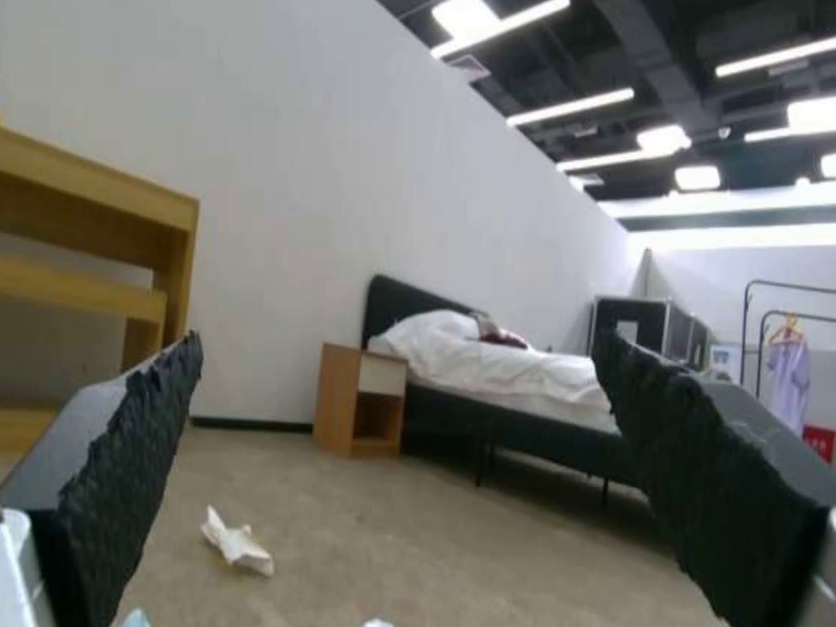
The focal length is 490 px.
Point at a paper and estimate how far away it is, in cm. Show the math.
Location: (239, 547)
Edges: (223, 556), (250, 531)
Size in the image = sqrt((250 - 223)^2 + (556 - 531)^2) = 37 px
Actual size ≈ 8.2 cm
Depth = focal length * actual size / size in the image = 490 * 8.2 / 37 = 108.6 cm
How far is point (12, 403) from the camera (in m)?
1.786
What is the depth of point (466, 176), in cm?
372.6
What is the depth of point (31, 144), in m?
1.611
